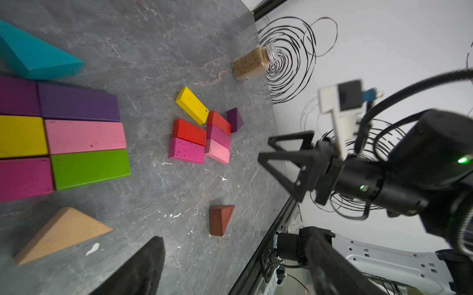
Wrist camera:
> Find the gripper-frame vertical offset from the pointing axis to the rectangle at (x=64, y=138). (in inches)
up 1.2
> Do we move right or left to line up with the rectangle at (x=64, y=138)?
left
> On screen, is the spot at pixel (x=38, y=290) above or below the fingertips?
below
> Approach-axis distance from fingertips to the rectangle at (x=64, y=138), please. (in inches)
3.0
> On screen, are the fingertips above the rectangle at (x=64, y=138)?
no
